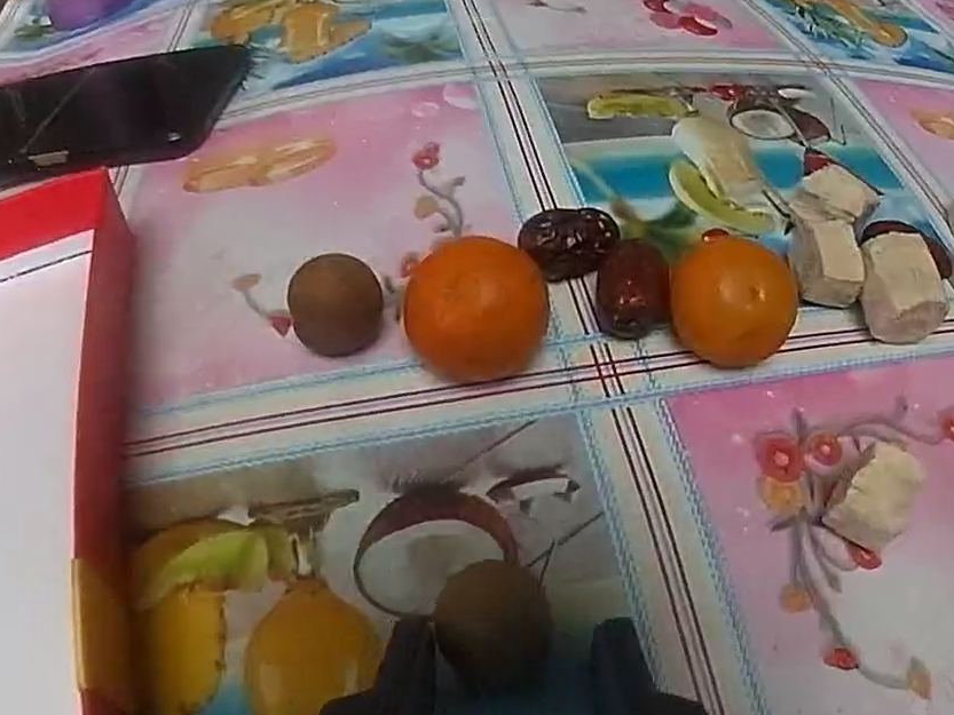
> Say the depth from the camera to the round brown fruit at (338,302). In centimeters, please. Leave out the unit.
15.3
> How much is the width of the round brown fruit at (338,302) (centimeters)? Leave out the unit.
2.2
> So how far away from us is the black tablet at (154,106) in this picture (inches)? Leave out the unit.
8.7
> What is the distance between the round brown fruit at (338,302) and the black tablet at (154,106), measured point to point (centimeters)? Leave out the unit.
15.5
